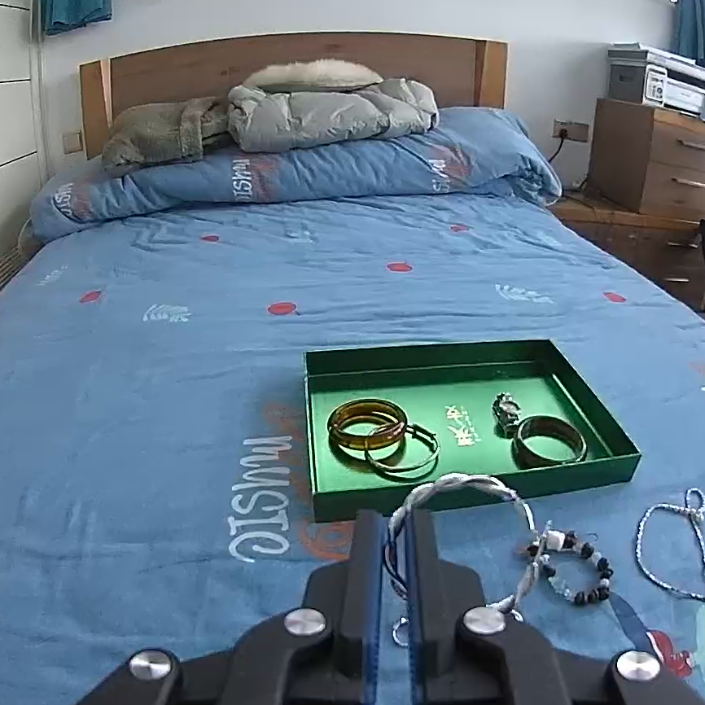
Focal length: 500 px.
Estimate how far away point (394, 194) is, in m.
1.32
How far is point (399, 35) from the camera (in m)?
1.45
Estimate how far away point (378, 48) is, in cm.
146.5
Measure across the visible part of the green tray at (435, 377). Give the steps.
Real size ~ 31.0 cm
Edge pixels: (307, 437), (609, 414)
Apparent size = sqrt((609 - 307)**2 + (437 - 414)**2) = 303 px
